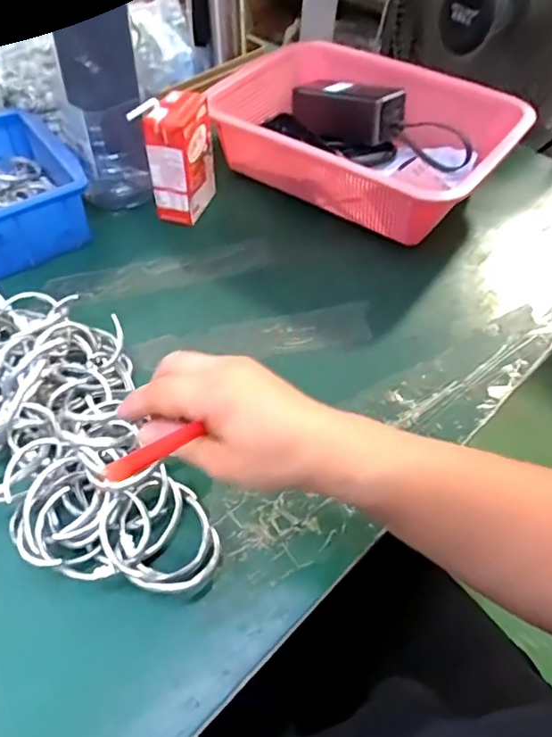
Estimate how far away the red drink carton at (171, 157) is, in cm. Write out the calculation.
Edges: (152, 98), (192, 226)
True span: about 13.3 cm
Span in pixels = sqrt((192 - 152)^2 + (226 - 98)^2) = 134 px
Focal length: about 530 px
Depth = focal length * true span / span in pixels = 530 * 13.3 / 134 = 52.6 cm
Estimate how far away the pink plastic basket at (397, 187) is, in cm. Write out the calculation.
Edges: (210, 87), (483, 179)
True span: about 30.7 cm
Span in pixels = sqrt((483 - 210)^2 + (179 - 87)^2) = 288 px
Depth = focal length * true span / span in pixels = 530 * 30.7 / 288 = 56.5 cm
